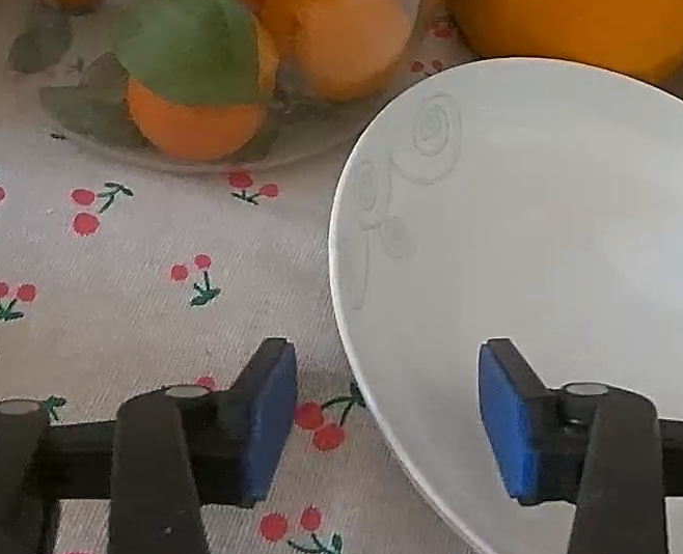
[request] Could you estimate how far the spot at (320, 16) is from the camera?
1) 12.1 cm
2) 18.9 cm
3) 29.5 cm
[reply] 2) 18.9 cm
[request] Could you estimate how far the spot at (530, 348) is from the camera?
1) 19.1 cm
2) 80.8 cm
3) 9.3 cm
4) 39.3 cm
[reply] 1) 19.1 cm
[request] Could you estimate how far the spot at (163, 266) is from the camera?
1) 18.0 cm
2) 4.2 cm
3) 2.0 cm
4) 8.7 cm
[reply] 1) 18.0 cm
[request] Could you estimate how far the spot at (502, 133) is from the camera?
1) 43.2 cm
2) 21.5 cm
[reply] 2) 21.5 cm
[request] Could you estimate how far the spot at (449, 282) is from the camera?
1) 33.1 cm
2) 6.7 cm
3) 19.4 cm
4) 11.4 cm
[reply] 3) 19.4 cm
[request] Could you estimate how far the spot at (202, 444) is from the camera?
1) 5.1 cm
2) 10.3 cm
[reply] 2) 10.3 cm
